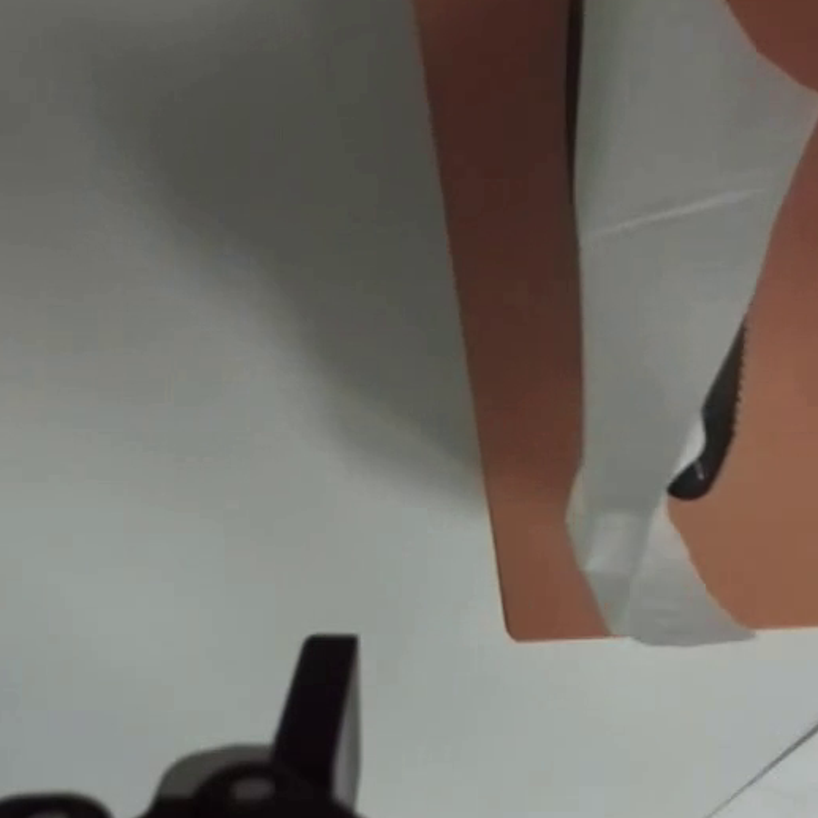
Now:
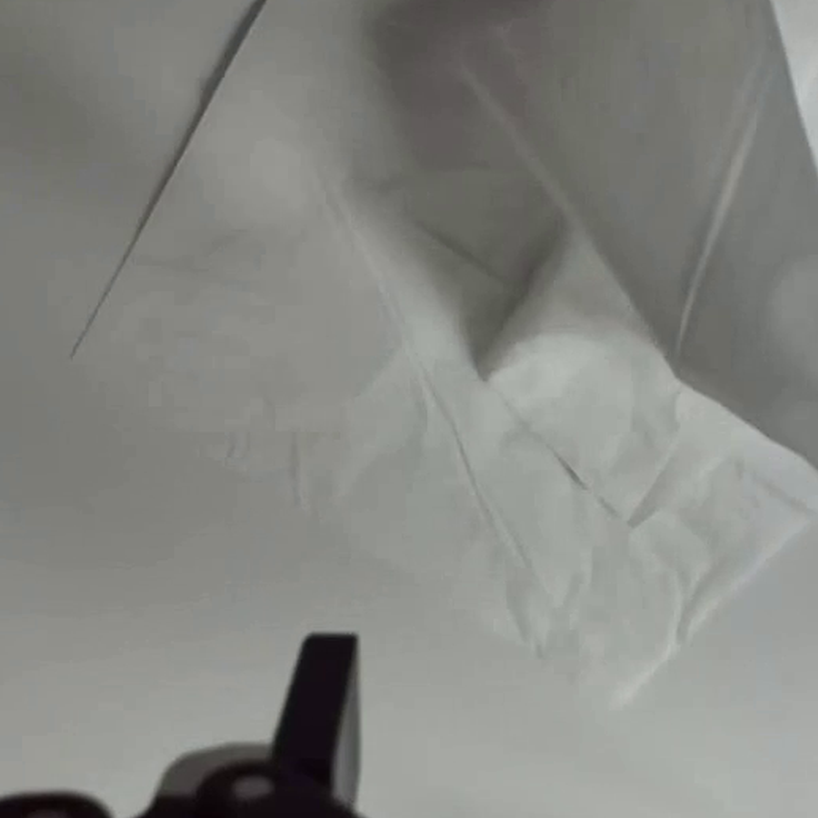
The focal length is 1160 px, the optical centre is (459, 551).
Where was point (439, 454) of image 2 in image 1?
out of view
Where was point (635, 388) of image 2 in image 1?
out of view
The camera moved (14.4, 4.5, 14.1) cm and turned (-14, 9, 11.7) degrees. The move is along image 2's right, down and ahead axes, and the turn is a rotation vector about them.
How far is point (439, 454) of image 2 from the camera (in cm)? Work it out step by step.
Same point in image 1: out of view, so can't triangulate
Estimated depth ≈ 36.8 cm
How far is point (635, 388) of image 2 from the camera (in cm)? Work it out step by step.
Same point in image 1: out of view, so can't triangulate
Estimated depth ≈ 35.1 cm
